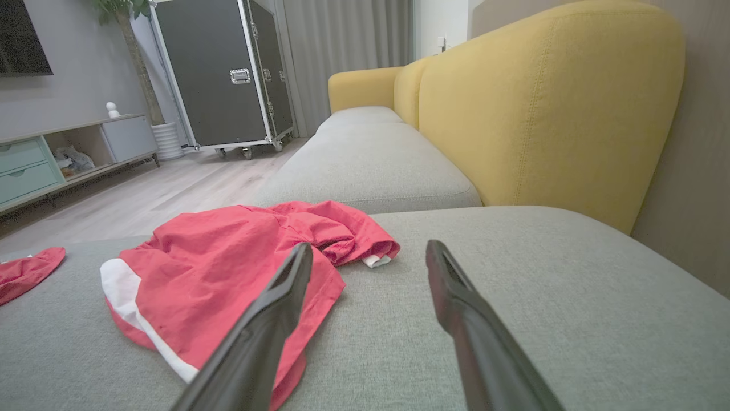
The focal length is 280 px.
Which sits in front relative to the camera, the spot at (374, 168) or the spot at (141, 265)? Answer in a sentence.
Of the spot at (374, 168) and the spot at (141, 265), the shallower in depth is the spot at (141, 265).

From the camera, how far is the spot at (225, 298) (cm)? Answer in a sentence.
The spot at (225, 298) lies at roughly 25.7 cm from the camera.

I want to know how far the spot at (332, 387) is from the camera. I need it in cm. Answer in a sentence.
Relative to the camera, the spot at (332, 387) sits at a depth of 19.1 cm.

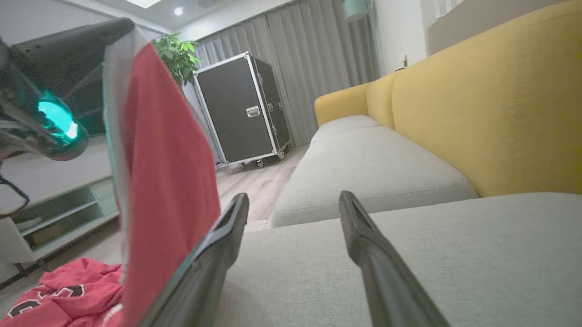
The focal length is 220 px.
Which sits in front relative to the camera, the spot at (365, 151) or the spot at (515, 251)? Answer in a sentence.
Of the spot at (365, 151) and the spot at (515, 251), the shallower in depth is the spot at (515, 251).

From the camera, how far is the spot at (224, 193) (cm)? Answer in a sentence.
The spot at (224, 193) lies at roughly 220.7 cm from the camera.

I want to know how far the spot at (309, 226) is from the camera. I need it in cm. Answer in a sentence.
Relative to the camera, the spot at (309, 226) sits at a depth of 45.8 cm.

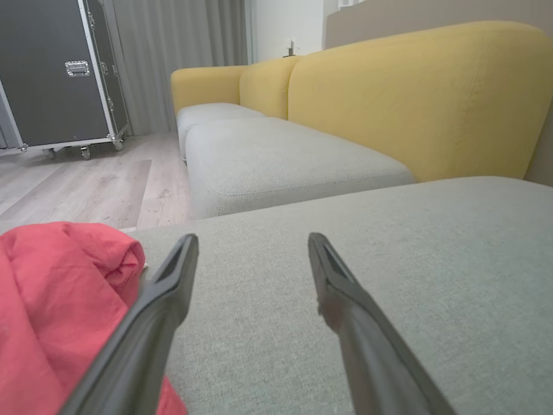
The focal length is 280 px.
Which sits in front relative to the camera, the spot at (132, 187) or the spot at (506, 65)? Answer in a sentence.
Of the spot at (132, 187) and the spot at (506, 65), the shallower in depth is the spot at (506, 65).

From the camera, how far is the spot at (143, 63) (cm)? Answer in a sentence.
The spot at (143, 63) lies at roughly 305.3 cm from the camera.

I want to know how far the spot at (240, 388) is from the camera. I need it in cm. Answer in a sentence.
Relative to the camera, the spot at (240, 388) sits at a depth of 17.9 cm.

